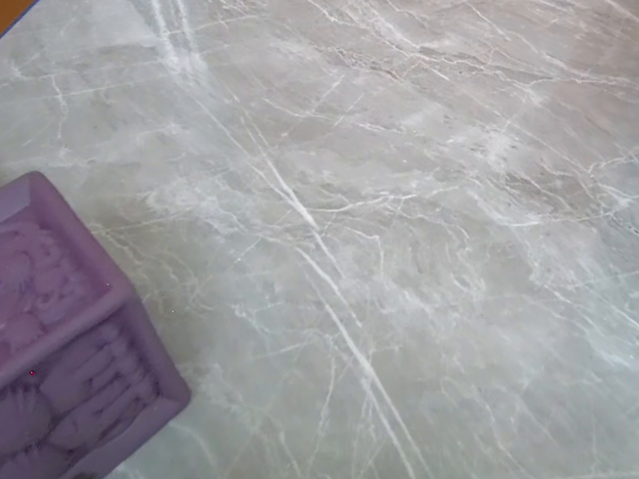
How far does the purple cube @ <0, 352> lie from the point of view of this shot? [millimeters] That's 147 mm.
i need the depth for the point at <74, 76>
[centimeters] Estimated at 29.2 cm.
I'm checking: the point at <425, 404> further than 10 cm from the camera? yep
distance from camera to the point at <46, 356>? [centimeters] Estimated at 14.3 cm.
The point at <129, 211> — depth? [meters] 0.239 m or so.
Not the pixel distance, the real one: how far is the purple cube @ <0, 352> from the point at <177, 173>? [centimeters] Straight line: 11.1 cm.
